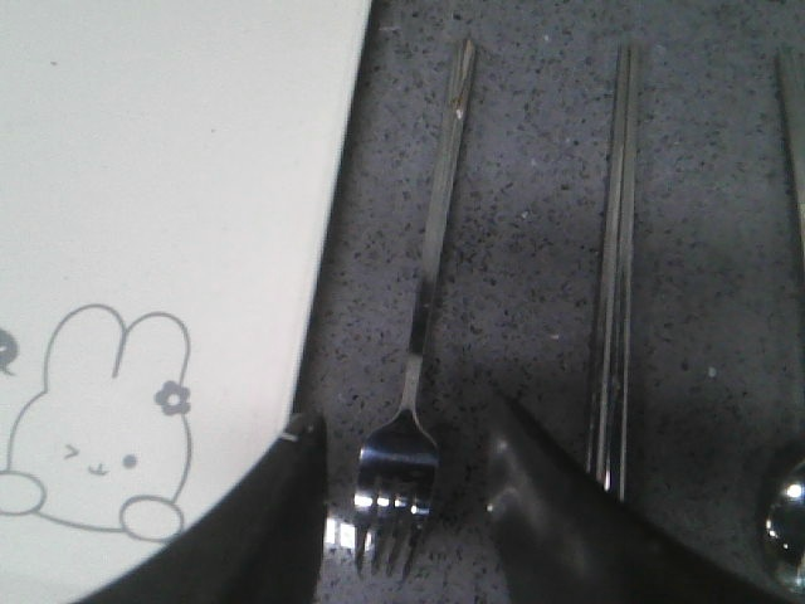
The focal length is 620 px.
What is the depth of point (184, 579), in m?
0.066
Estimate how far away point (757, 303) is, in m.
0.213
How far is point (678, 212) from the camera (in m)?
0.218
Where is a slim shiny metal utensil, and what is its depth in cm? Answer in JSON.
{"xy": [398, 464], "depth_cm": 19.6}
